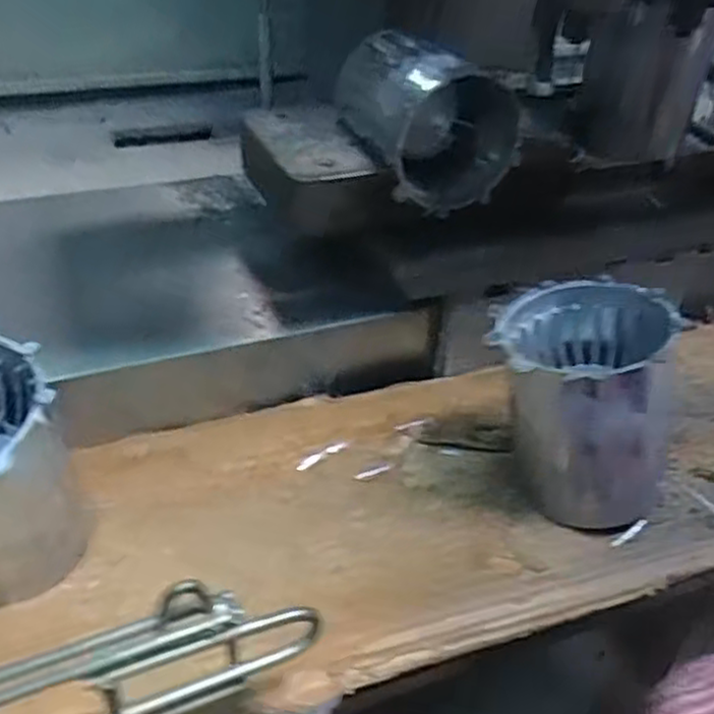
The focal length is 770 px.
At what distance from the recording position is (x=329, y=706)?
358 millimetres

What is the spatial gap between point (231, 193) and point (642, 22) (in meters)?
0.342

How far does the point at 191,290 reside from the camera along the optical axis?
546 millimetres

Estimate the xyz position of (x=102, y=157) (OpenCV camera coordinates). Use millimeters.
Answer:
(-332, -261, 1002)

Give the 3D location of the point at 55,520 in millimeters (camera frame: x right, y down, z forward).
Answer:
(-149, 81, 382)

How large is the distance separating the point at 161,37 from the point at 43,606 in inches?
35.16

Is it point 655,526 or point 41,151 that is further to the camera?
point 41,151

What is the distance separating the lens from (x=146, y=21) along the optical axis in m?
1.042

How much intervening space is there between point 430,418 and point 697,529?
0.570 feet

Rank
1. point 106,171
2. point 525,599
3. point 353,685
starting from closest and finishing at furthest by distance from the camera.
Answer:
1. point 353,685
2. point 525,599
3. point 106,171

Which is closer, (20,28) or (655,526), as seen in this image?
(655,526)

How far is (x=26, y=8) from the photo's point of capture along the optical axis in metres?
1.052

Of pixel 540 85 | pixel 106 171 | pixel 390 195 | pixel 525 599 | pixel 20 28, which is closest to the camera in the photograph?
pixel 525 599

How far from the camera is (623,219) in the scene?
1.834 feet

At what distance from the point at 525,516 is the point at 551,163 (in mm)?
261

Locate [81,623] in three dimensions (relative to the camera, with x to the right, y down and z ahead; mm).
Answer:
(-138, 133, 387)

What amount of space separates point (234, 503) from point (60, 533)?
0.339 feet

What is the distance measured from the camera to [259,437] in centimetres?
49.7

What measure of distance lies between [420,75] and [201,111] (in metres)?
0.848

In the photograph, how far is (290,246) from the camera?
559 mm

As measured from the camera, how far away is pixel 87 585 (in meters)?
0.406

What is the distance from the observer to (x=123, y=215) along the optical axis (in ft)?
2.025

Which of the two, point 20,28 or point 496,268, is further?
point 20,28
